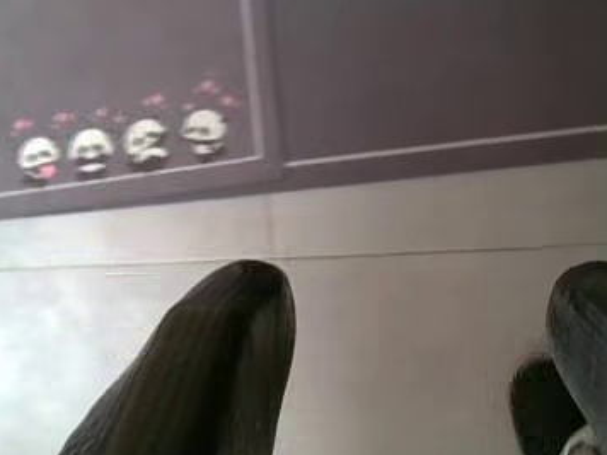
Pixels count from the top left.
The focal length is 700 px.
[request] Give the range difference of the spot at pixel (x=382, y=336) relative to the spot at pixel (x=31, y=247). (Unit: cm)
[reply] -13.1
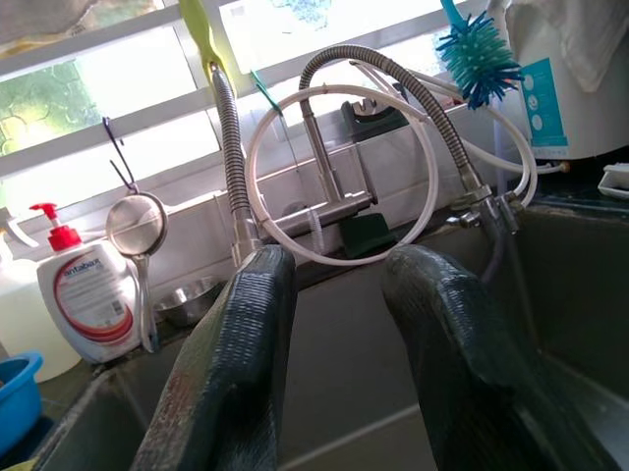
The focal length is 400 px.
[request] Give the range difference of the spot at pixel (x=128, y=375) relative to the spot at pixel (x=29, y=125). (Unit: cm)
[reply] -8.9
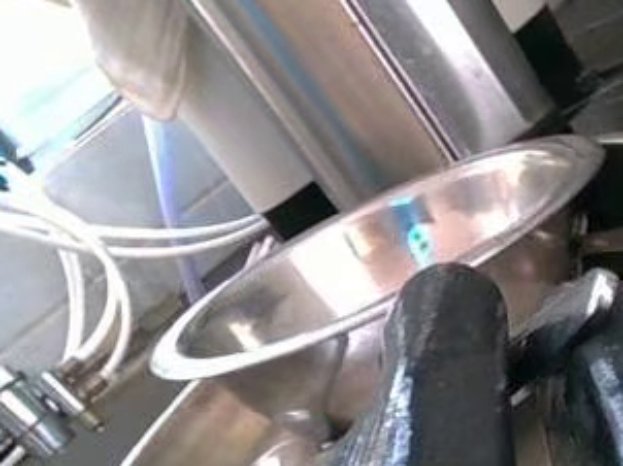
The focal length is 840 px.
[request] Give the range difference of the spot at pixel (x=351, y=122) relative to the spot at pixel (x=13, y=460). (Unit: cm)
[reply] -18.9
